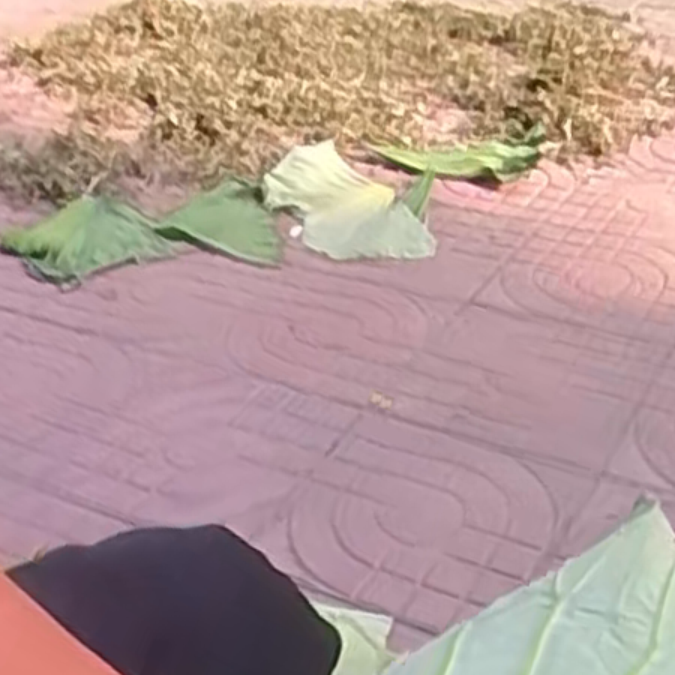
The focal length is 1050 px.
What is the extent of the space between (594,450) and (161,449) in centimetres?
52.5

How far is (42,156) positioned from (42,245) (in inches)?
14.11

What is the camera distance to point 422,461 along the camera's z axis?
125.3cm

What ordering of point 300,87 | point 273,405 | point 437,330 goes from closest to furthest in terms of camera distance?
point 273,405 < point 437,330 < point 300,87

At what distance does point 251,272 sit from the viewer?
166.5 centimetres

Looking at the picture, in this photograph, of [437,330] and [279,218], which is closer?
[437,330]

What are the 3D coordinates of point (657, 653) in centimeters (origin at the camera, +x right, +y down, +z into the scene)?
(18.7, 18.4, 60.9)

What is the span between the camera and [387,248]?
5.620 ft

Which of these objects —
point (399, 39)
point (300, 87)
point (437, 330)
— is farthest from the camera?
point (399, 39)

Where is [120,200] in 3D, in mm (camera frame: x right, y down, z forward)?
(-389, -247, 1906)

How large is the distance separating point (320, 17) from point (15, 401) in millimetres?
1574

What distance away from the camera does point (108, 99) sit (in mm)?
2291

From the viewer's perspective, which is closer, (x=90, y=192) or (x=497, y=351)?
(x=497, y=351)

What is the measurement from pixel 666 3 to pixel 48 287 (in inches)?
71.87

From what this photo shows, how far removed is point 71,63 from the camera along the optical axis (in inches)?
98.15

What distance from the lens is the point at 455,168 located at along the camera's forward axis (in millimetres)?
1904

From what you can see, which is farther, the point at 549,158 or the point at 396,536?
the point at 549,158

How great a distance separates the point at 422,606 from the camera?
3.476 ft

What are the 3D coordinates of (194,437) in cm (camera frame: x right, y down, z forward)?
(-17.5, 12.2, 129.3)

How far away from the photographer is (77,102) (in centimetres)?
230.4

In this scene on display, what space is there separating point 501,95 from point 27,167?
0.947 meters

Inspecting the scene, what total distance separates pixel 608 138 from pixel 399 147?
40.3cm

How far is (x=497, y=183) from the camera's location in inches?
73.19
